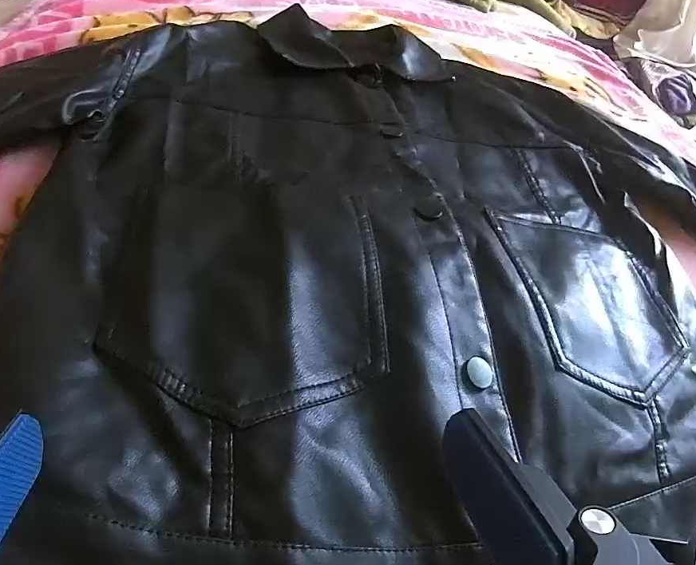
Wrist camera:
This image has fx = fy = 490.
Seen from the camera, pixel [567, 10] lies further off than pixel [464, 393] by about 1.301 meters.
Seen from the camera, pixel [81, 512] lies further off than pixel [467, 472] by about 0.032 meters.
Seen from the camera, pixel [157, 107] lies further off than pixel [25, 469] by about 0.238 meters.
